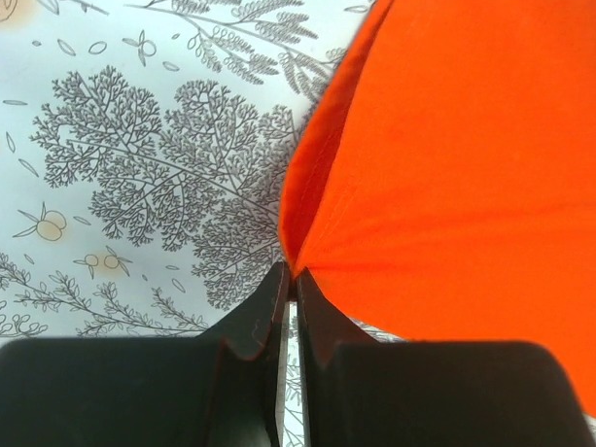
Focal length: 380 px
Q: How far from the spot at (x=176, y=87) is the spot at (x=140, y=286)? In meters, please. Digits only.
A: 0.094
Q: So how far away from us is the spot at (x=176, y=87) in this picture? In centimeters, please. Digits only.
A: 16.0
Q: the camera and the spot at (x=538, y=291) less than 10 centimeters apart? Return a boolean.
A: False
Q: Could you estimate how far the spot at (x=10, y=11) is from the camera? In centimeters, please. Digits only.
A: 14.6
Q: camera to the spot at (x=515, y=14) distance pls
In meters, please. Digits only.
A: 0.163
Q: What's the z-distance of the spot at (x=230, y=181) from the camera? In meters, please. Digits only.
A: 0.174
